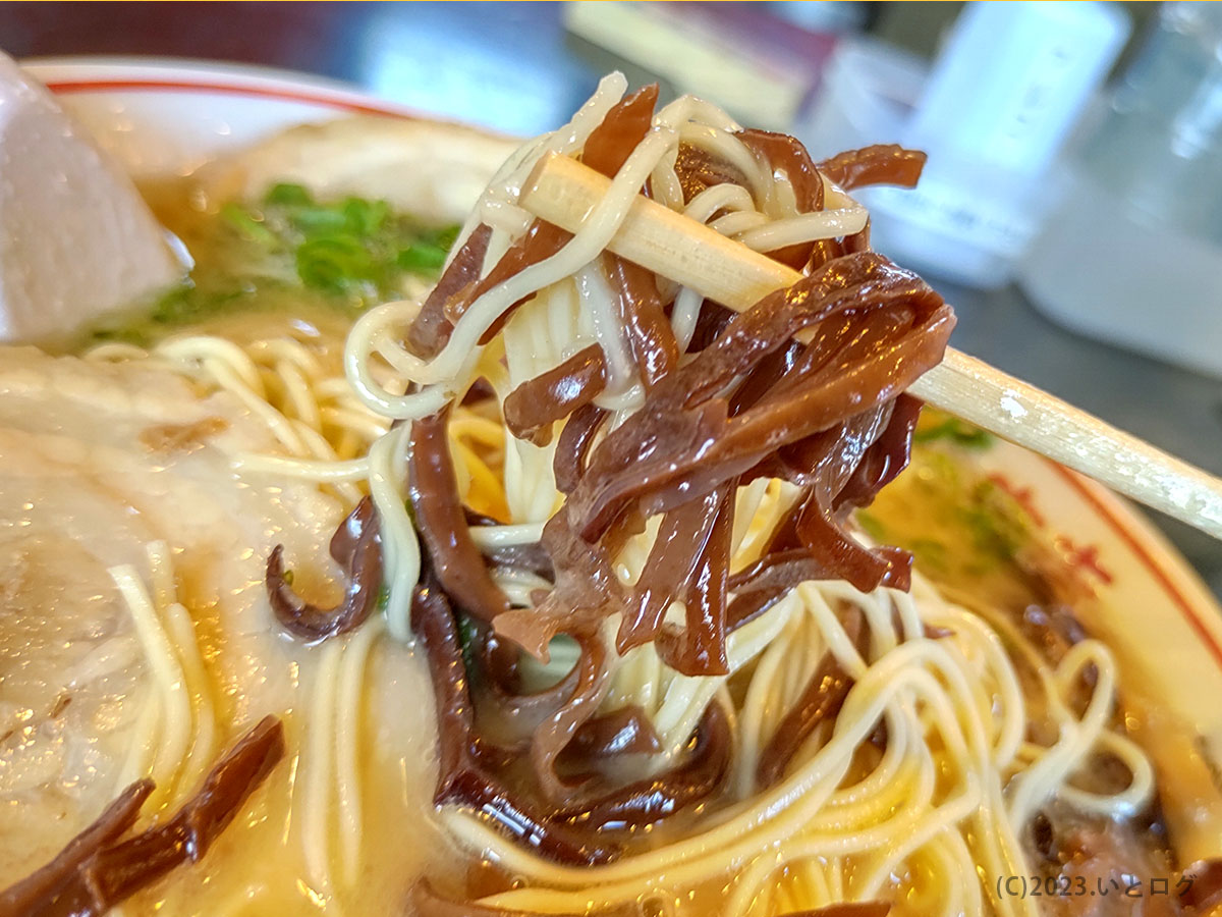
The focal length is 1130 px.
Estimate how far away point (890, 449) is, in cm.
15.7
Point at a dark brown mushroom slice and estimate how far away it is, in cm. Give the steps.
Position in the image: (356, 580)
Edge pixels: (288, 631), (378, 525)
Apparent size = √((378 − 288)² + (631 − 525)²) = 139 px
Actual size ≈ 2.2 cm
Distance = focal length × actual size ÷ apparent size = 1130 × 2.2 ÷ 139 = 17.9 cm
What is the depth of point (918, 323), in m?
0.144
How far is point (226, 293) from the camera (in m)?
0.241
